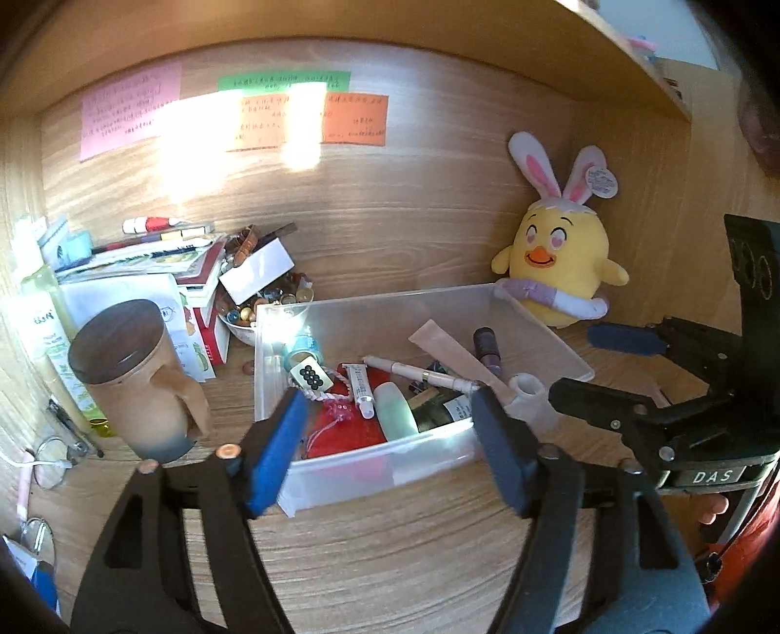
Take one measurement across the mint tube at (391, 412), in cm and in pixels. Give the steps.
Actual size ≈ 2.5 cm
Endpoints: (377, 418), (408, 406)
Size in the image = √((408 - 377)² + (418 - 406)²) = 33 px
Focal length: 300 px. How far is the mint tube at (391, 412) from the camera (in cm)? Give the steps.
Depth = focal length · actual size / size in the image = 300 · 2.5 / 33 = 22.7 cm
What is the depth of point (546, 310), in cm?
34.5
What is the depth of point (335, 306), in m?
0.274
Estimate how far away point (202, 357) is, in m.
0.256
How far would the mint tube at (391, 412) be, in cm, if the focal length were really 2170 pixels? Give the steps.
Depth = focal length · actual size / size in the image = 2170 · 2.5 / 33 = 164.4 cm
